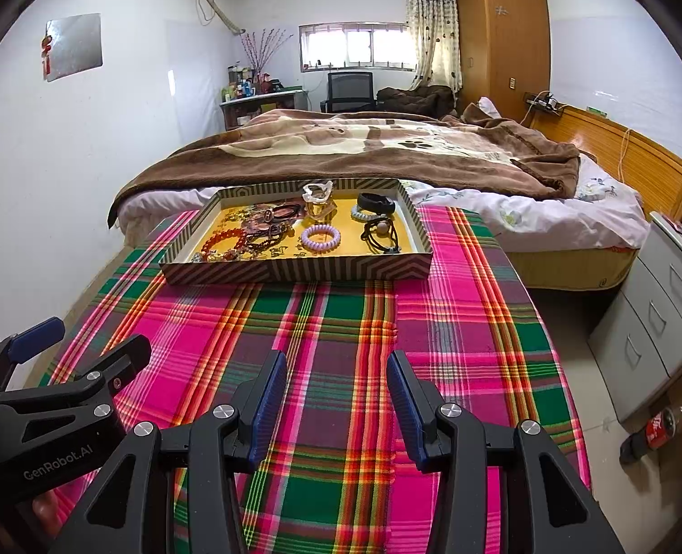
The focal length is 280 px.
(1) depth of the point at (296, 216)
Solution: 41.7 cm
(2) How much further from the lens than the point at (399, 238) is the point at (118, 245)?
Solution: 83.0 cm
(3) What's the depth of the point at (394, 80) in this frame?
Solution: 214.4 cm
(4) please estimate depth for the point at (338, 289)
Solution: 29.4 cm
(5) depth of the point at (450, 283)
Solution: 29.5 cm
